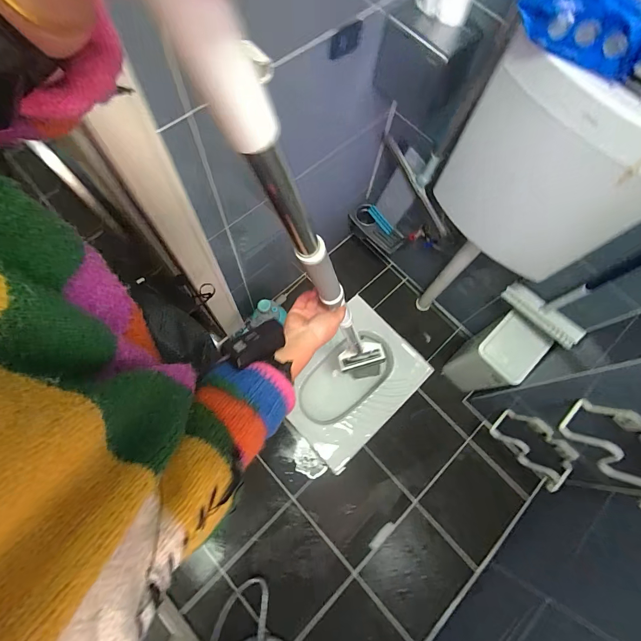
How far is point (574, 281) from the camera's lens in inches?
33.72

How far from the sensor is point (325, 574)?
3.614ft

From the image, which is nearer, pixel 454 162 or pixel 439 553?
pixel 454 162

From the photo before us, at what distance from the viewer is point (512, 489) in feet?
4.09

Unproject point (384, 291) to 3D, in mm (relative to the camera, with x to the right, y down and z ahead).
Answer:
(273, -126, 1455)

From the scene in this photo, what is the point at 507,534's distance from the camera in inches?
45.44

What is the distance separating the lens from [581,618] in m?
0.79

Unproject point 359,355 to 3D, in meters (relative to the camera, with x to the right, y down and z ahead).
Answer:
(0.118, 0.108, 1.041)

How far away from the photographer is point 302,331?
0.46 m

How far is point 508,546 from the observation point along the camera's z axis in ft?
3.67

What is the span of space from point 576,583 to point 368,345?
0.79 metres

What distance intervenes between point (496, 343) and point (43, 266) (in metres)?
1.08

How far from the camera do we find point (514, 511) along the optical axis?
1207 mm

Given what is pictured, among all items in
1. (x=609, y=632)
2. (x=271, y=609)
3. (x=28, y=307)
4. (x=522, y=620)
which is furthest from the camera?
(x=271, y=609)

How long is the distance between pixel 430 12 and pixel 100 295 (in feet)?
2.70

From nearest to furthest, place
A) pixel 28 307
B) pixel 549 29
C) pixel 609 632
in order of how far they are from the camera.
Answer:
pixel 28 307 → pixel 549 29 → pixel 609 632

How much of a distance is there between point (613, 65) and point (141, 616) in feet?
2.69

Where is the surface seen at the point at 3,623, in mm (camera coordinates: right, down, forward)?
(-125, 120, 135)

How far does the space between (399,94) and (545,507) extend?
4.354ft

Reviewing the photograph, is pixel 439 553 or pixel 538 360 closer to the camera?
pixel 538 360

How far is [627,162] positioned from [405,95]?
0.53 meters

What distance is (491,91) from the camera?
70.5cm

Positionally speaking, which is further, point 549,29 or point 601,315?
point 601,315
